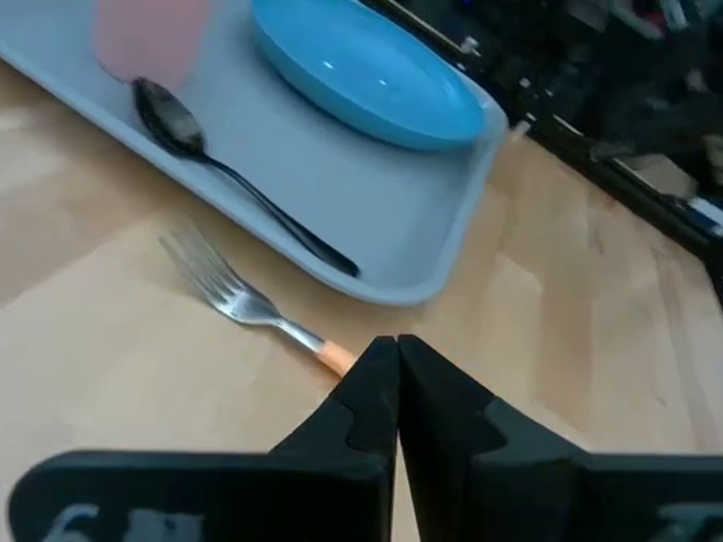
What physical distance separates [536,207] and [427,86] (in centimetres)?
16.5

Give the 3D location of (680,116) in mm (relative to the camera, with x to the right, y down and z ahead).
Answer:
(232, -113, 363)

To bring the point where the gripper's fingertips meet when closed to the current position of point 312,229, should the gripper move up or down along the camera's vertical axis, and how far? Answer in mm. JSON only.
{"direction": "up", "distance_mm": 46}

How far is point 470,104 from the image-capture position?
0.484 m

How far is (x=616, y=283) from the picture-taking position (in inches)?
17.99

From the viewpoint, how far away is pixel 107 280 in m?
0.212

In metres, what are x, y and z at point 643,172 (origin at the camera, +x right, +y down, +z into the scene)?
(0.357, -0.125, 0.628)

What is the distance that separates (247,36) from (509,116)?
31.7 cm

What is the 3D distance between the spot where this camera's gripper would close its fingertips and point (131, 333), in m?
0.139

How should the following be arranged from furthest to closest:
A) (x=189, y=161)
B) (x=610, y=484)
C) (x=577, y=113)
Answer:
(x=577, y=113)
(x=189, y=161)
(x=610, y=484)

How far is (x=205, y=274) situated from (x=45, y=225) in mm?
73

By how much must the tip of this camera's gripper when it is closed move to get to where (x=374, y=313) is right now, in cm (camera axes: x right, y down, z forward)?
(0.1, 0.4, 16.9)

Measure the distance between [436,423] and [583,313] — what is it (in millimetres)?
364

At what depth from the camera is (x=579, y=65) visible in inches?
22.28

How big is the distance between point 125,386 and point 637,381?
351 millimetres

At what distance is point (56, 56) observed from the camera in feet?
0.947

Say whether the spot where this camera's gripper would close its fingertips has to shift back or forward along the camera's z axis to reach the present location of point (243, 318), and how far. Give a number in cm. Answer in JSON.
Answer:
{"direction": "forward", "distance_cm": 12.2}

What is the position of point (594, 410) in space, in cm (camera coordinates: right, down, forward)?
(15.1, 9.1, 32.1)

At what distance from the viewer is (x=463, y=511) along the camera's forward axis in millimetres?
60

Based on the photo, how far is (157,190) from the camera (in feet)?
0.853

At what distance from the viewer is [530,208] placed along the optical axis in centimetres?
47.4

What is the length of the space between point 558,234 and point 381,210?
0.207m

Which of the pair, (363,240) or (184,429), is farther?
(363,240)

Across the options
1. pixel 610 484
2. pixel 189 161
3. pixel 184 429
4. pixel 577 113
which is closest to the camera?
pixel 610 484

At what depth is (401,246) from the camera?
334 millimetres

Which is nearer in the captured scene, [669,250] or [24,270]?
[24,270]

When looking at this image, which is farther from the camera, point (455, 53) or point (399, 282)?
point (455, 53)
